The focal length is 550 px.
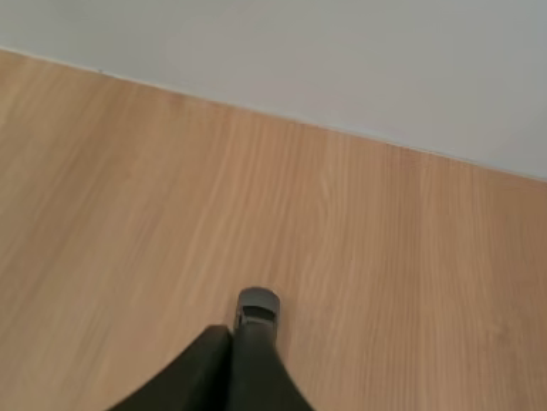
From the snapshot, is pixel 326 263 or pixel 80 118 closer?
pixel 326 263

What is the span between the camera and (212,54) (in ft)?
1.481

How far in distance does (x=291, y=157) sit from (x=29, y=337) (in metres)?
0.255

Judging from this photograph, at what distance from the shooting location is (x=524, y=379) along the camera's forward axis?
1.226 ft

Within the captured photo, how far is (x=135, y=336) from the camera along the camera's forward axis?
0.343 meters

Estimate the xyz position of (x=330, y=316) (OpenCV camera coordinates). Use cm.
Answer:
(4.0, 7.6, 38.0)

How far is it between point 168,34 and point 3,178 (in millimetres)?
167

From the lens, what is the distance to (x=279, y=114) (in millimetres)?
479

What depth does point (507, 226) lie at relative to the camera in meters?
0.479

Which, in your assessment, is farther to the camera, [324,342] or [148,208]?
[148,208]

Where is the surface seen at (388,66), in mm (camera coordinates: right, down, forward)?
(91, -110, 429)

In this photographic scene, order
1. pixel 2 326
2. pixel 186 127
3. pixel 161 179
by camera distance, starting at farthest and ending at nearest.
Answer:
pixel 186 127
pixel 161 179
pixel 2 326

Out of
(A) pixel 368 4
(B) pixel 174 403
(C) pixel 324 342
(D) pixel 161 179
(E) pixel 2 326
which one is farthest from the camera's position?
(D) pixel 161 179

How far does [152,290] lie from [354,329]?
5.44 inches

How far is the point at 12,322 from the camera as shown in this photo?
336 mm

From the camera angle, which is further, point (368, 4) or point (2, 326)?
point (368, 4)

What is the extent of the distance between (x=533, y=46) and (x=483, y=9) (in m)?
0.049

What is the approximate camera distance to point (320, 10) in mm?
409

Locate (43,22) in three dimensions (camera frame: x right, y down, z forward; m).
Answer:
(-0.190, -0.152, 0.459)

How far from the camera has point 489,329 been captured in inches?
15.67

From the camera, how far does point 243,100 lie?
476 millimetres

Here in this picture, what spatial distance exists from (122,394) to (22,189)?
0.580 ft

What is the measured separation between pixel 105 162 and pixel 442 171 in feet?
0.986
